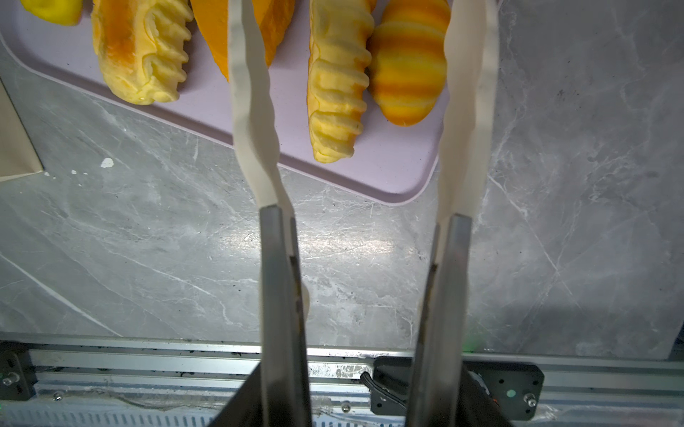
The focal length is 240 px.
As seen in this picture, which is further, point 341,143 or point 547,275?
point 547,275

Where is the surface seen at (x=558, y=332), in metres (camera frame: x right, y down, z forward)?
(0.230, 0.137, 0.276)

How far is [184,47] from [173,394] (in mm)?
363

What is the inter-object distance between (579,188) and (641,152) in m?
0.062

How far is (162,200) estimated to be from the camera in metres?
0.240

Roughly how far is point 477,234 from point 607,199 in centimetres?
13.0

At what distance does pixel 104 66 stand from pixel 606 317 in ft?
1.706

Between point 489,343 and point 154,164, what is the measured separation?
401 mm

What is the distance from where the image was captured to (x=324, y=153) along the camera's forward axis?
0.575 feet

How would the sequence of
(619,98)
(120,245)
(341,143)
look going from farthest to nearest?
(120,245) → (619,98) → (341,143)

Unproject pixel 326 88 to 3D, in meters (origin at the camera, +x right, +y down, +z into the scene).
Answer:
(-0.020, -0.072, 0.156)

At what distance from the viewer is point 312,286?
0.263m

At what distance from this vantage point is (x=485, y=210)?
242 millimetres

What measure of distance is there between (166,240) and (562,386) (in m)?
0.484

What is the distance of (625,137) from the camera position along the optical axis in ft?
0.738

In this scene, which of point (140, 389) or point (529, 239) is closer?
point (529, 239)

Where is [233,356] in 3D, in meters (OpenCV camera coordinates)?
(-0.148, 0.169, 0.286)

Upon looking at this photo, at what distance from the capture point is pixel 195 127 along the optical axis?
21.8 cm

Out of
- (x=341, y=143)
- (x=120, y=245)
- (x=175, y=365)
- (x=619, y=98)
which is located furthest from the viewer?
(x=175, y=365)

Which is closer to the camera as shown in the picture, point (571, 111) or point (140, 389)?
point (571, 111)

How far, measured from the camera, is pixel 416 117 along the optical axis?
0.647ft

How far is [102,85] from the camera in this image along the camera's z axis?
21.3cm

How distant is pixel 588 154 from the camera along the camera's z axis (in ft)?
0.750
